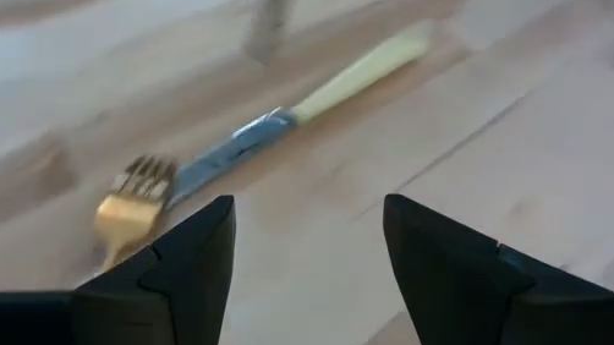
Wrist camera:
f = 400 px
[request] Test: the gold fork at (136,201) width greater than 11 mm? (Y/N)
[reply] Y.
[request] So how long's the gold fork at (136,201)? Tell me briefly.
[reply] 51 mm or so.
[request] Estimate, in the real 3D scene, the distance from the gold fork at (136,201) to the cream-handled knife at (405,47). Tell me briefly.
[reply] approx 203 mm
